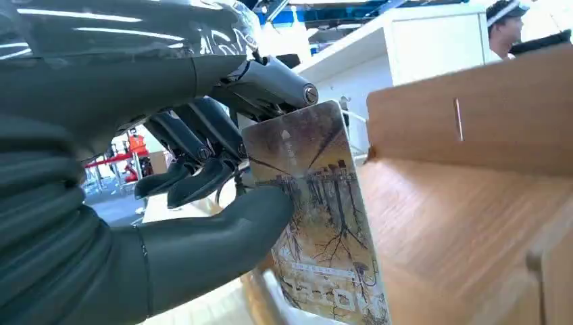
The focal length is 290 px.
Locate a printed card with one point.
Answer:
(317,217)

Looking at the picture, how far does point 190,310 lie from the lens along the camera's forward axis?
0.244 metres

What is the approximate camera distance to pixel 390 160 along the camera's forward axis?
10.32 inches

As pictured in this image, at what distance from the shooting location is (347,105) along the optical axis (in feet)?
2.305
